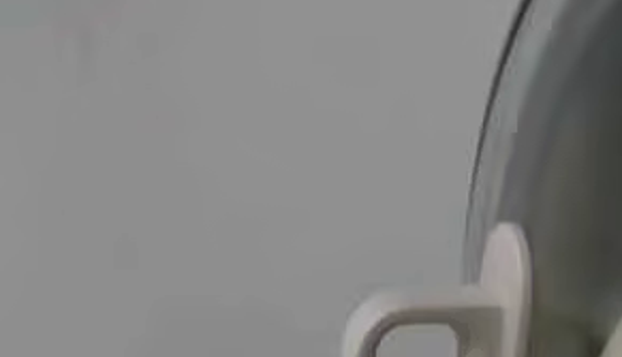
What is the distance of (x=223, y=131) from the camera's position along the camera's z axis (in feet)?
1.667

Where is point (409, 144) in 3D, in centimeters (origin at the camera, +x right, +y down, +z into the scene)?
(7.0, -2.3, 50.8)

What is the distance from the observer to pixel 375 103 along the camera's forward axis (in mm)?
507

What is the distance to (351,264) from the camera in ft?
1.677

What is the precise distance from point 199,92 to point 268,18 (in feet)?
0.230

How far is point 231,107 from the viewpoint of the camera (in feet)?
1.664

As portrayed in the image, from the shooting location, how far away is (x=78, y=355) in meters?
0.518

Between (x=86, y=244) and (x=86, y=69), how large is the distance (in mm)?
125

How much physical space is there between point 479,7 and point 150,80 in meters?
0.234

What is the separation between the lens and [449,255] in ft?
1.680

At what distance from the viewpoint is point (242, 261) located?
1.677 feet

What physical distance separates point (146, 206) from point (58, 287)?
9.1cm

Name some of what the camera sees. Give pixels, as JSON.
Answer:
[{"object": "cover", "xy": [522, 137]}]

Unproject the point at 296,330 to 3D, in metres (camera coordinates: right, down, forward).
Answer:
(-0.011, 0.112, 0.512)

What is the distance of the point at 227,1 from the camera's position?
50.3cm
